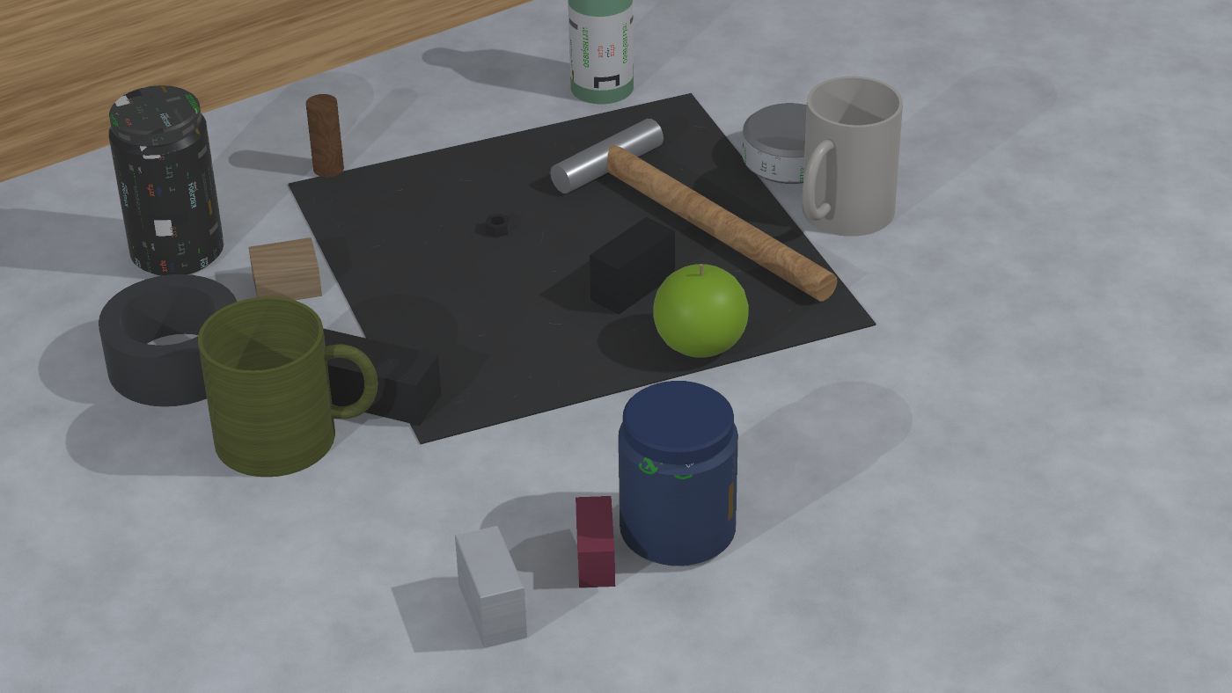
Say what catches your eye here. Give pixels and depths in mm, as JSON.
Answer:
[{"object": "mug", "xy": [278, 400], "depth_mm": 1681}, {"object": "block", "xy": [491, 587], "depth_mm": 1558}]

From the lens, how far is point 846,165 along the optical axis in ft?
6.279

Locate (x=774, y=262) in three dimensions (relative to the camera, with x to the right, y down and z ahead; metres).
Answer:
(0.131, -0.069, 1.895)

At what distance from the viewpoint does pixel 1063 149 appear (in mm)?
2057

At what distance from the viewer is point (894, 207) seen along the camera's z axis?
1.972 m

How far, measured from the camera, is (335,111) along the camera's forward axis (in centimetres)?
200.3

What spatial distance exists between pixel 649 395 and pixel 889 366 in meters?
0.278

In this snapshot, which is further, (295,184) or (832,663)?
(295,184)

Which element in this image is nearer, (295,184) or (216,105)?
(295,184)

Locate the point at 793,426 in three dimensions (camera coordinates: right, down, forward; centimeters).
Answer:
(13.5, 6.2, 176.1)

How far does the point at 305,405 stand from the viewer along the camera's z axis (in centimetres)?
169.9

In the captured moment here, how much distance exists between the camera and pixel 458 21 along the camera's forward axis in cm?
230.6

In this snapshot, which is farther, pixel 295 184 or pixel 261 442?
pixel 295 184

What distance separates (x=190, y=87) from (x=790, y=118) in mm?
570

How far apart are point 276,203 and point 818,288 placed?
19.17 inches

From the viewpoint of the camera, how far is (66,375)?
182.3 cm

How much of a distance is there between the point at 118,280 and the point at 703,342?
503 mm

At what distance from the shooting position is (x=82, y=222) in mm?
1990
